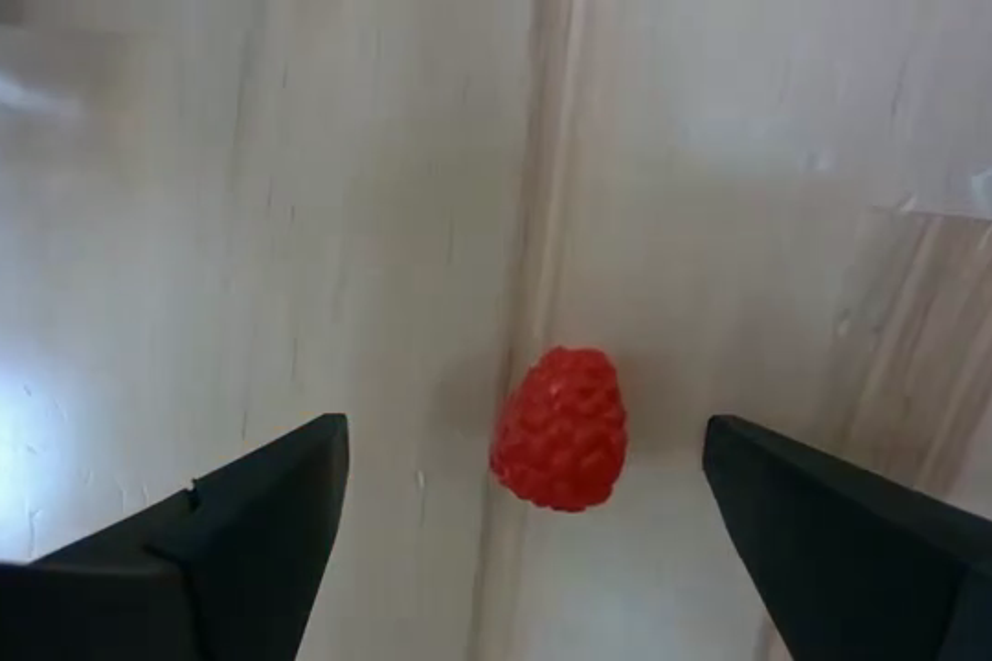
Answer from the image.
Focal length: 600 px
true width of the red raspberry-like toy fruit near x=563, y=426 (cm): 2
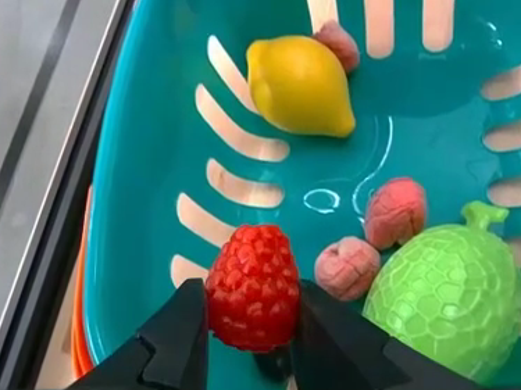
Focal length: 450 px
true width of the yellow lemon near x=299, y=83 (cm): 4
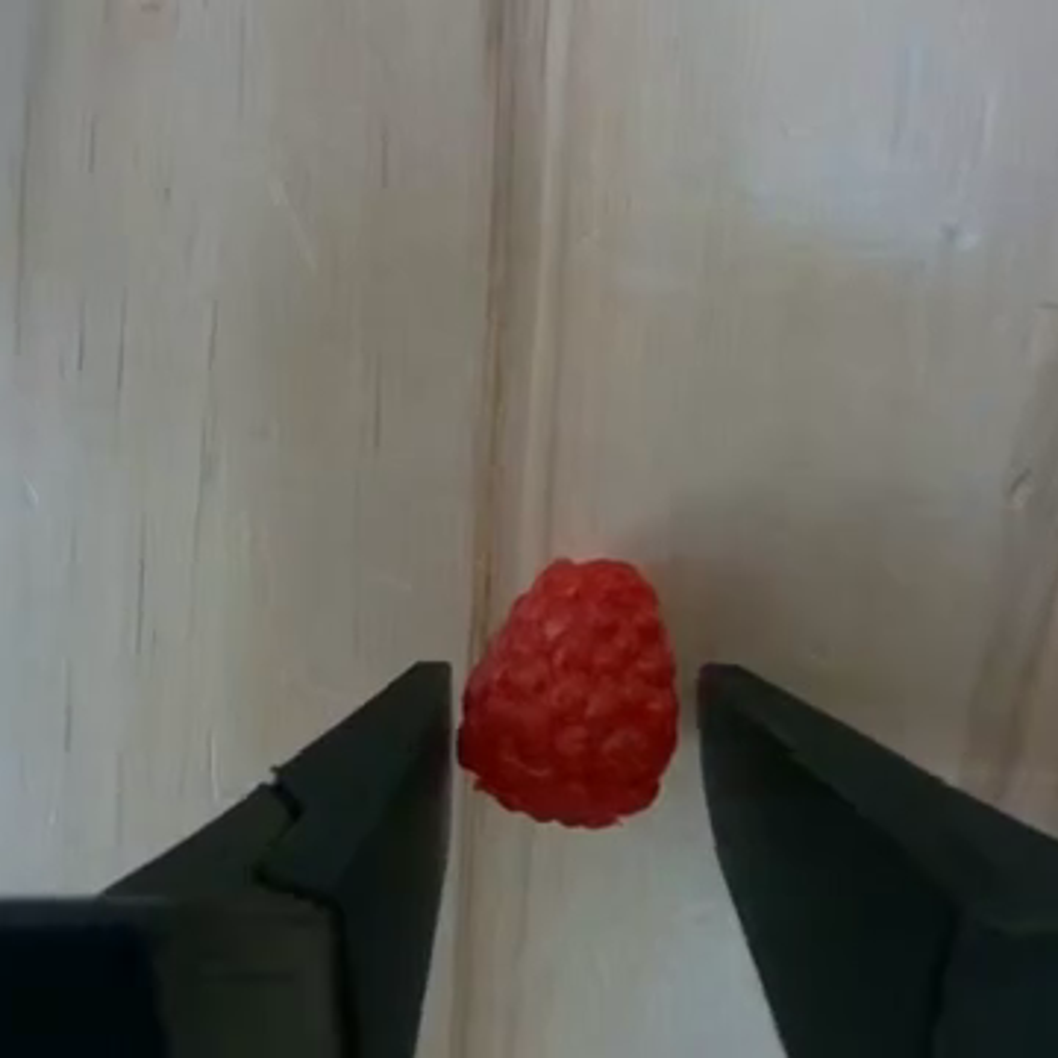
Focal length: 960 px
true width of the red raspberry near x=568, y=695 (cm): 2
